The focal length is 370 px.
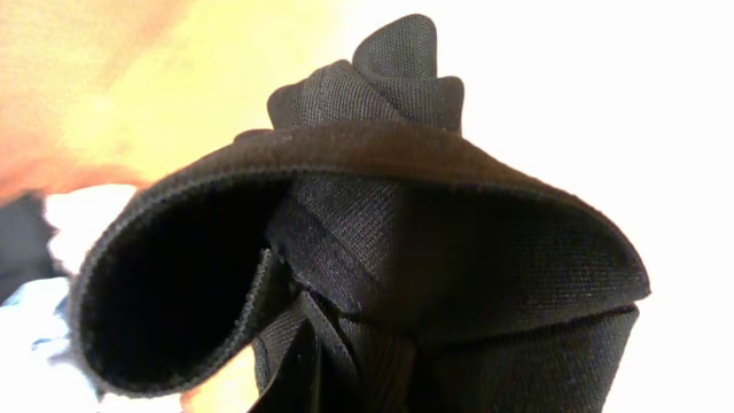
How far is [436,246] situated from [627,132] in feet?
0.799

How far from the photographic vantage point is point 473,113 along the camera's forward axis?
0.282 m

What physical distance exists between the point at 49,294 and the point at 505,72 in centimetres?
39.3

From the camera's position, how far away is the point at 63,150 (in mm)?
434

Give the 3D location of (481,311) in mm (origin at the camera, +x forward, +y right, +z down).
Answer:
(78, 24, 22)

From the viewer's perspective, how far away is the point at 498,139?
0.278 meters

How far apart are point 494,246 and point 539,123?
0.736 ft

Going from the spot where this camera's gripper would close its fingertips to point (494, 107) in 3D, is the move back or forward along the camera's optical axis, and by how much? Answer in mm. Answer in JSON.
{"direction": "forward", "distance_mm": 182}

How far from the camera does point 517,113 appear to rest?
0.272m

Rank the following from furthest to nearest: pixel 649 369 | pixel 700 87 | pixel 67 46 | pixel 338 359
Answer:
pixel 67 46
pixel 649 369
pixel 700 87
pixel 338 359

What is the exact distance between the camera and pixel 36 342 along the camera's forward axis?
0.277m

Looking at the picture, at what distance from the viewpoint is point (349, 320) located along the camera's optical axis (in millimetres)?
80

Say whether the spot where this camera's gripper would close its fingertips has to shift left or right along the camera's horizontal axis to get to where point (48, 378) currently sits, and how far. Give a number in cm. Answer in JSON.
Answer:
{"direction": "left", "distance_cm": 24.1}

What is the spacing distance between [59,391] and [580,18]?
47.1 centimetres

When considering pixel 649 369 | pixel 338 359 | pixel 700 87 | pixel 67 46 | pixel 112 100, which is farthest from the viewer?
pixel 112 100

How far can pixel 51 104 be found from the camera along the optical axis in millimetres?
376

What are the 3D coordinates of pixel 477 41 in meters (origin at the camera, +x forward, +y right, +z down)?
(0.276, 0.081, -0.123)

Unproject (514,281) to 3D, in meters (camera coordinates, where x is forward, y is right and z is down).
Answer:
(0.077, 0.030, 0.015)

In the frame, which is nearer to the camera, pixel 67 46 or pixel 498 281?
pixel 498 281

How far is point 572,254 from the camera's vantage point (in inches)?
2.92

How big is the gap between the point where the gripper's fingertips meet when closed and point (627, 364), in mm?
264

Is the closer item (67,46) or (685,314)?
(685,314)

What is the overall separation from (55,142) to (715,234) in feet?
2.040

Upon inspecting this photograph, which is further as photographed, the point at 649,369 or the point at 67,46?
the point at 67,46

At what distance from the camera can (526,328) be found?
76mm

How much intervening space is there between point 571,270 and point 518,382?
25mm

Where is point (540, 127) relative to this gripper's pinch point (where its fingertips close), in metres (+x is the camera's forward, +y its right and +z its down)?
(0.173, 0.125, -0.091)
